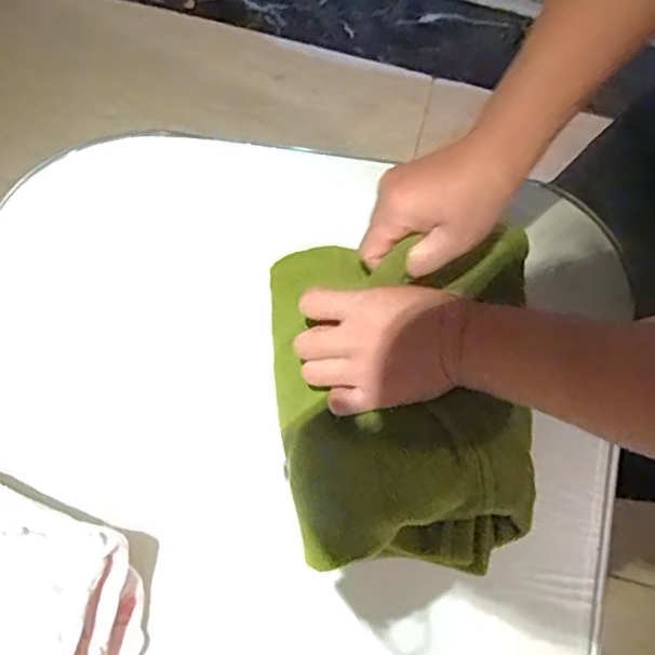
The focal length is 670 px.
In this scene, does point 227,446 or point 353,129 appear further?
point 353,129

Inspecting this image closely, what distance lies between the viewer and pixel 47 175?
0.584 metres

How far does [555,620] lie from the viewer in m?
0.503

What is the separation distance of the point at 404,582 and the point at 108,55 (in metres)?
1.141

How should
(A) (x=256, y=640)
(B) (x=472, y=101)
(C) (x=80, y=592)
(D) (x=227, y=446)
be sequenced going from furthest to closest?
(B) (x=472, y=101) → (D) (x=227, y=446) → (A) (x=256, y=640) → (C) (x=80, y=592)

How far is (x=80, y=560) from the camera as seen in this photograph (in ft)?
1.305

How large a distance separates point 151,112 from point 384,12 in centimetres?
48.7

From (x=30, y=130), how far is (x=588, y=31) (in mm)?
1169

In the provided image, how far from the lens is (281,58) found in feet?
4.154

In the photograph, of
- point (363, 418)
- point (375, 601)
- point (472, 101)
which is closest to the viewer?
point (363, 418)

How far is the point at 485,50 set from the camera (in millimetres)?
1258

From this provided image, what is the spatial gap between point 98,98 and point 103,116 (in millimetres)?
40

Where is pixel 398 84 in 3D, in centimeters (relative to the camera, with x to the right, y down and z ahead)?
(13.1, -44.9, 124.2)

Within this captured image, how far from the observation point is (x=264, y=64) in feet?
4.136

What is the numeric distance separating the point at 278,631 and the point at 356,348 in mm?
297

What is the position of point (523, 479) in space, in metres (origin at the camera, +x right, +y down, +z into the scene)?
(0.131, 0.102, 0.449)

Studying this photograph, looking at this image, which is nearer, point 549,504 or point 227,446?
point 549,504

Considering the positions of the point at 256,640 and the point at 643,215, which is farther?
the point at 256,640

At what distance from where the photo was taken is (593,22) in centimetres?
35.2

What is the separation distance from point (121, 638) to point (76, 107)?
1.072 m

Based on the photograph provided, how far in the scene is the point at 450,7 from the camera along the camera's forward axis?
1292 millimetres

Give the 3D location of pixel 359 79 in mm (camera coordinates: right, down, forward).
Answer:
(60, -463, 1252)

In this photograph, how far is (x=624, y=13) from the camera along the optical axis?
0.345 metres
